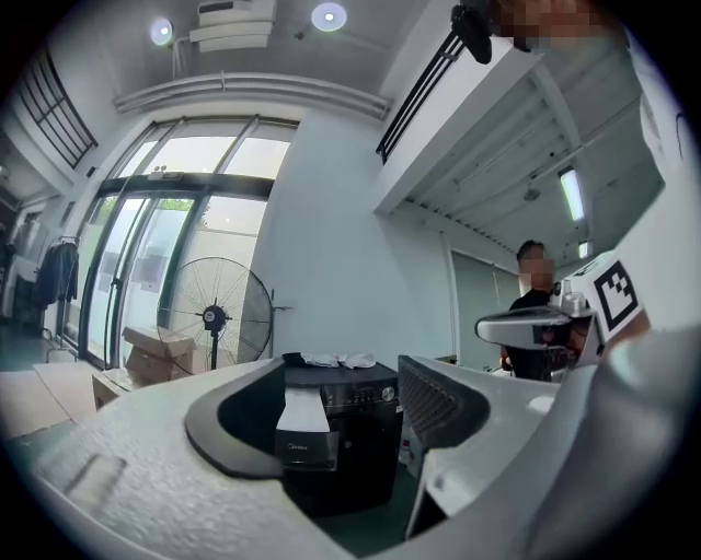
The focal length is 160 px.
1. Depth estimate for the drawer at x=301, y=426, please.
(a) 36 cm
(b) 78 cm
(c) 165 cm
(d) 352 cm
a
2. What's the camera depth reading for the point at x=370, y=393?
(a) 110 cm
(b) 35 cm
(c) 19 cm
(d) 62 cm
d
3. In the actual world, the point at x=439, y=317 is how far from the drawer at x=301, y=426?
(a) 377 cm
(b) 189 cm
b
